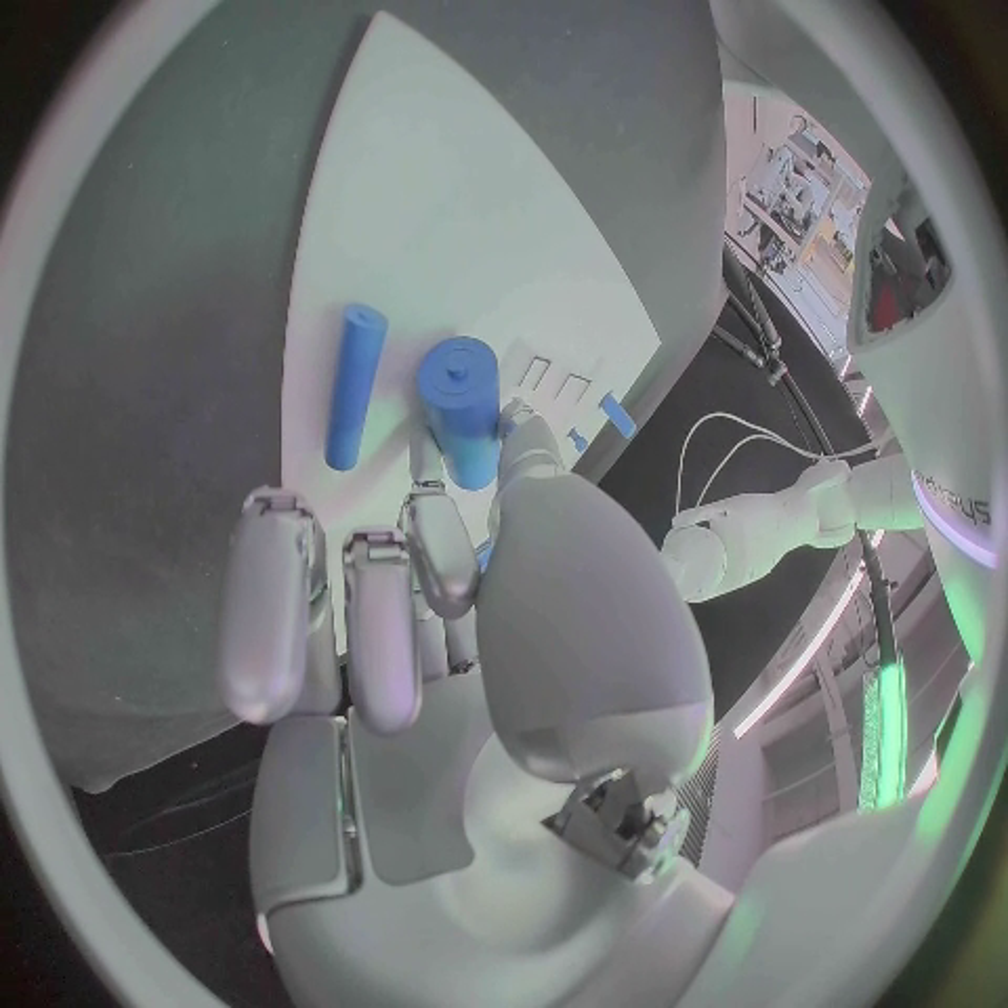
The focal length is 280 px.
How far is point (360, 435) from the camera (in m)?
0.10
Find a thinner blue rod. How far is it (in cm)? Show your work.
Pixel: (353, 383)
Endpoints: (339, 468), (368, 307)
Apparent size = √((368 − 339)² + (468 − 307)²) = 164 px
Physical size ≈ 4.9 cm
Depth = focal length × physical size / apparent size = 280 × 4.9 / 164 = 8.4 cm
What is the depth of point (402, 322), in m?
0.09
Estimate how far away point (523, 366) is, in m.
0.16
